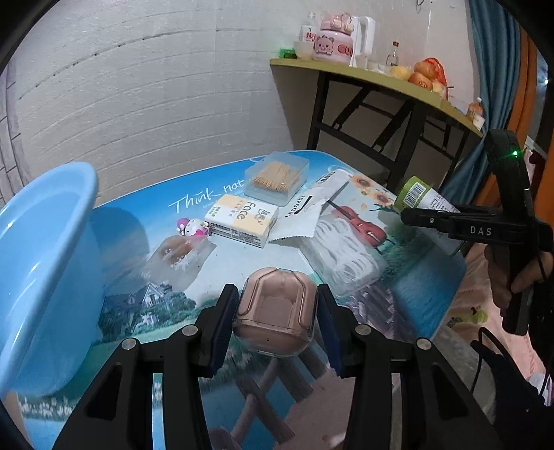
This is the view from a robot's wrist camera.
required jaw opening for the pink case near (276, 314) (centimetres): 3.7
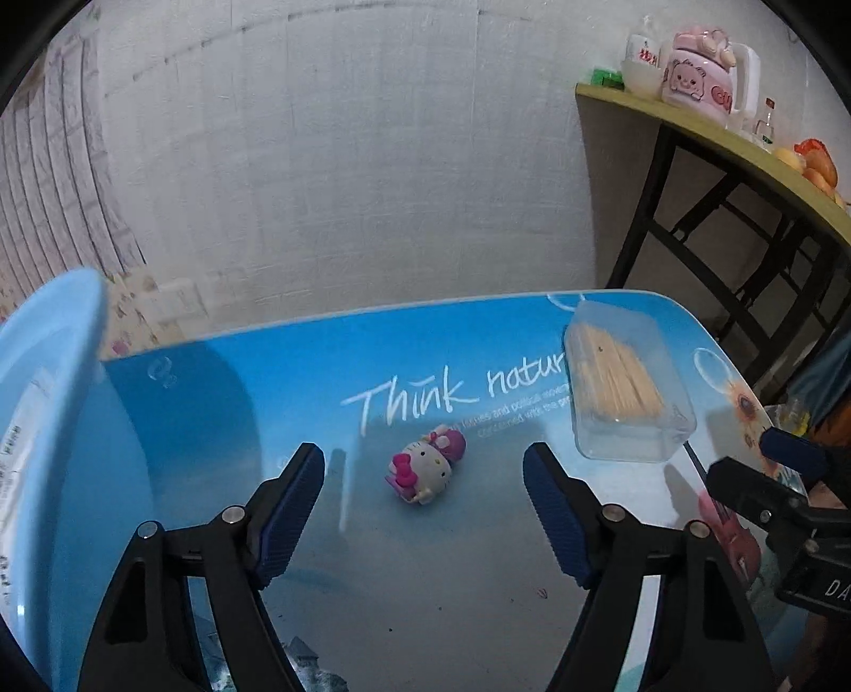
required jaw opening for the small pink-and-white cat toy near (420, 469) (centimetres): 2.2
